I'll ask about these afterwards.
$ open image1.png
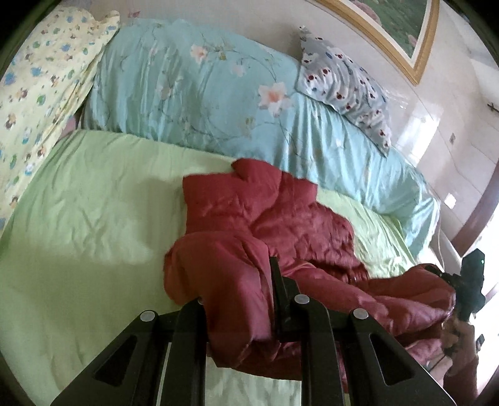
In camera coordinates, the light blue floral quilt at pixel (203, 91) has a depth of 0.46 metres.
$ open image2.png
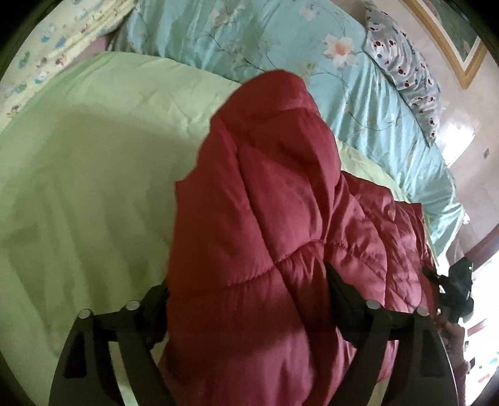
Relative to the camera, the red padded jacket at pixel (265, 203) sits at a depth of 0.09 metres.
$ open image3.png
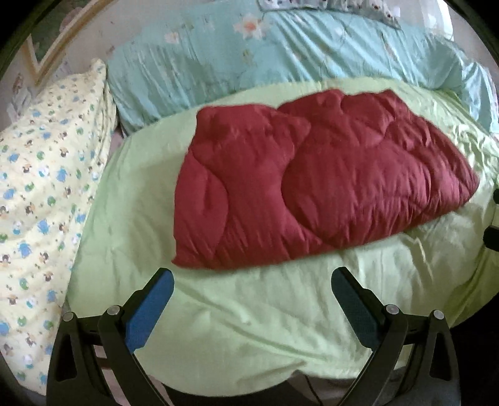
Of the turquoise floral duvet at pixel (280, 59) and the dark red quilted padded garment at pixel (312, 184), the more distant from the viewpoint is the turquoise floral duvet.
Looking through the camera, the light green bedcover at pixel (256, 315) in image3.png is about 0.25 metres away.
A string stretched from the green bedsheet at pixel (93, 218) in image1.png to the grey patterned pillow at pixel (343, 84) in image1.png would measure 0.78 metres.
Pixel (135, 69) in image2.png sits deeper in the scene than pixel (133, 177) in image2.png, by 0.12 metres.
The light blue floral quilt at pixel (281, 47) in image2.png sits 0.39 metres from the camera.
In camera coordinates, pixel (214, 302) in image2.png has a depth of 0.07 metres.
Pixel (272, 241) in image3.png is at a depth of 0.24 metres.
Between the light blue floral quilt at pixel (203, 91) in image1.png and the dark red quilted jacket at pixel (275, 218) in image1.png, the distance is 0.39 metres.
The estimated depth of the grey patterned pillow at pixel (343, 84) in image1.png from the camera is 0.51 metres.
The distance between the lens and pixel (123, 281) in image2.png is 0.16 metres.
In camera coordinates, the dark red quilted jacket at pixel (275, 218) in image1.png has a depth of 0.37 metres.
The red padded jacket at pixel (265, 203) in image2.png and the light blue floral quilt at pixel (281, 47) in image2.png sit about 0.52 metres from each other.
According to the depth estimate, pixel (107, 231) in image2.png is 0.18 metres from the camera.
